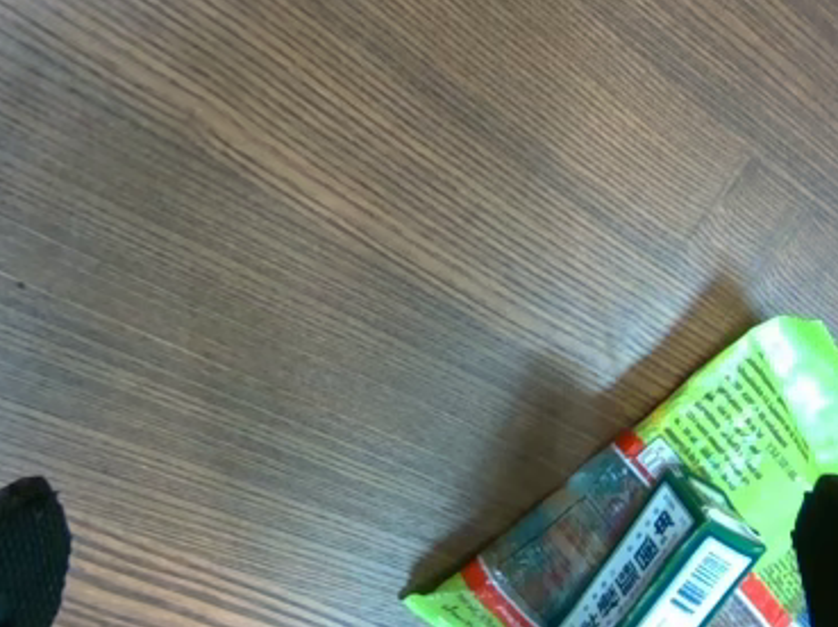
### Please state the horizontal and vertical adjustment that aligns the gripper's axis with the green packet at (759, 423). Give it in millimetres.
right 119; down 102

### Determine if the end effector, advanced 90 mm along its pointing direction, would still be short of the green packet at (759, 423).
Yes.

